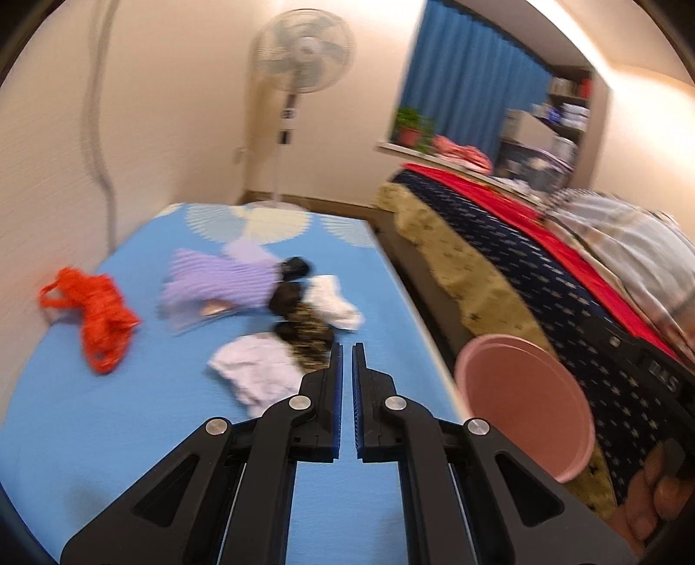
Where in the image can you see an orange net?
(98, 314)

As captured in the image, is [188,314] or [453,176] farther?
[453,176]

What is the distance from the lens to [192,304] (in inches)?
10.03

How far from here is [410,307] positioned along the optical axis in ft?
1.142

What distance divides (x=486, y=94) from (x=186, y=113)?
2.489m

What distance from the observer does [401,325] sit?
12.59 inches

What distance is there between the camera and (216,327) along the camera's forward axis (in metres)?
0.258

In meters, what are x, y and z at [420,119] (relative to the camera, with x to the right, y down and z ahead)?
(0.507, -1.144, 1.561)

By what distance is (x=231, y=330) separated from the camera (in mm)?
261

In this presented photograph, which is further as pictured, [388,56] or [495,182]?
[495,182]

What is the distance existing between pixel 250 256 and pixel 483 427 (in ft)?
1.176

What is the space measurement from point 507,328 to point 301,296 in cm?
41.1

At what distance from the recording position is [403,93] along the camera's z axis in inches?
68.48

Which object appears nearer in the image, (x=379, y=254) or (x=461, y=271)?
(x=379, y=254)

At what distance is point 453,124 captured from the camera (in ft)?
6.252

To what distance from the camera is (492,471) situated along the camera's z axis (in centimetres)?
4.6

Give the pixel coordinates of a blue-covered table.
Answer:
(87, 434)

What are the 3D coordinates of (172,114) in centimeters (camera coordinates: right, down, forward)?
(-36.3, -34.9, 38.1)

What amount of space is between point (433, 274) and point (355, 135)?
1.052 metres
